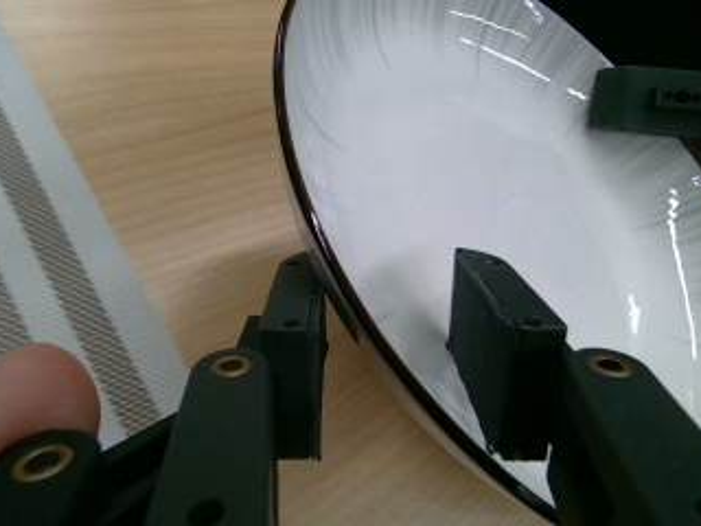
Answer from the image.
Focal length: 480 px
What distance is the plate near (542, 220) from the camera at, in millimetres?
179mm
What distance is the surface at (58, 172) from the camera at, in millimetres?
176mm
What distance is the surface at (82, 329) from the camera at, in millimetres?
154mm
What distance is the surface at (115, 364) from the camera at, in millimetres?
154mm
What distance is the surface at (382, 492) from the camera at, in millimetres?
176mm
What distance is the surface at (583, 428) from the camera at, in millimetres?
62mm
